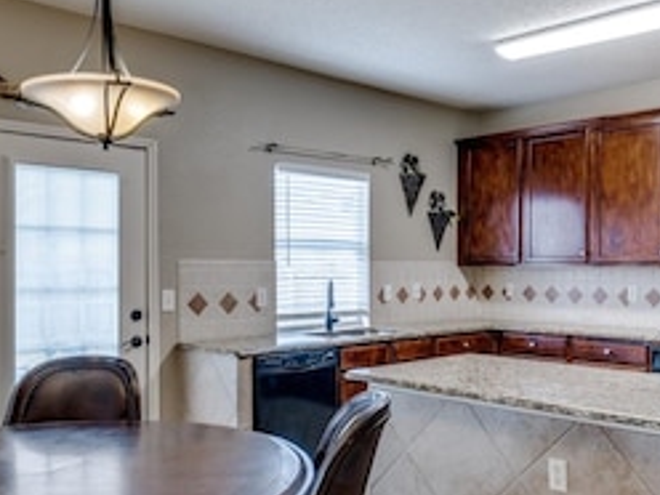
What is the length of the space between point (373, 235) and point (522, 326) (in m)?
1.37

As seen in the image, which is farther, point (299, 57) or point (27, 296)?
point (299, 57)

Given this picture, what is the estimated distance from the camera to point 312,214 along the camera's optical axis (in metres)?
5.08

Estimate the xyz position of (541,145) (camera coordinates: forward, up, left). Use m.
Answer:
(5.42, 0.77, -1.63)

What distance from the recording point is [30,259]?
3737 mm

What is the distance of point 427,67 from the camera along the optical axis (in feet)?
15.7

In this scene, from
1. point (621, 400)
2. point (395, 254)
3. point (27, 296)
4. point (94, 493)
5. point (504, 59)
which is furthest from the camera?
point (395, 254)

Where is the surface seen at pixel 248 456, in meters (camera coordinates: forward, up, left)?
(2.17, -0.62, 0.23)

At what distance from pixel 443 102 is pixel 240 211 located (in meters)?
2.12

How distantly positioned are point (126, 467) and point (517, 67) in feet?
11.9

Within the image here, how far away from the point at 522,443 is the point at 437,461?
42 cm

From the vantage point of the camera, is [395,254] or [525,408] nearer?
[525,408]

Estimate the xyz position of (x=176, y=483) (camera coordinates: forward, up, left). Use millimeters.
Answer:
(1925, -621, 391)

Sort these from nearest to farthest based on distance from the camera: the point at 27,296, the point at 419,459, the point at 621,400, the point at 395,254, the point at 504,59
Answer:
the point at 621,400 → the point at 419,459 → the point at 27,296 → the point at 504,59 → the point at 395,254

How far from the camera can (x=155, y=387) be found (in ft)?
13.7

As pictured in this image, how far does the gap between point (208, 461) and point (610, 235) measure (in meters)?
3.71

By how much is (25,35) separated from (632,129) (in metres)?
3.73

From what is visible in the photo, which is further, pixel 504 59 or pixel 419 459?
pixel 504 59

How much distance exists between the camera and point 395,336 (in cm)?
474

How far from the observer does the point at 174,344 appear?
4292 millimetres

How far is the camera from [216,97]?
451 centimetres

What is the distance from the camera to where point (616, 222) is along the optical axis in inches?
193

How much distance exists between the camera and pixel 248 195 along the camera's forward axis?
4675 millimetres
